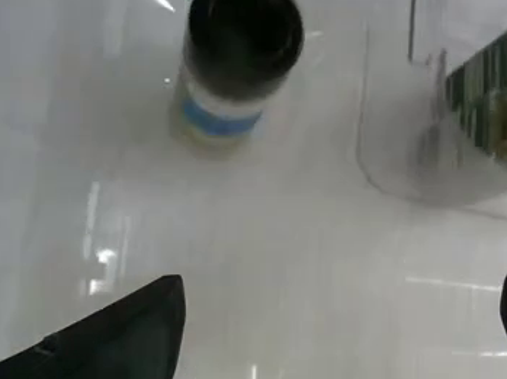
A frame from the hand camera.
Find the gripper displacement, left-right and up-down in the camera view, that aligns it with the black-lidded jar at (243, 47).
Left: 3.5 centimetres, up: 5.4 centimetres.
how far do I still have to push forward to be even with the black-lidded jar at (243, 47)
About 9.0 centimetres.
